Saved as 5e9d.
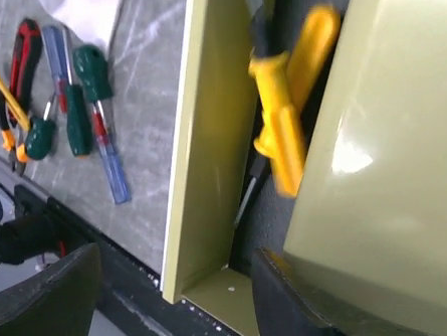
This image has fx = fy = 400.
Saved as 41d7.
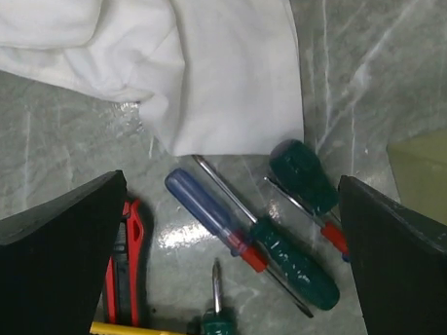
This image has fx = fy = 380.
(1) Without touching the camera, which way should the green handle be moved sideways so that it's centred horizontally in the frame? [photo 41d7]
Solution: Left.
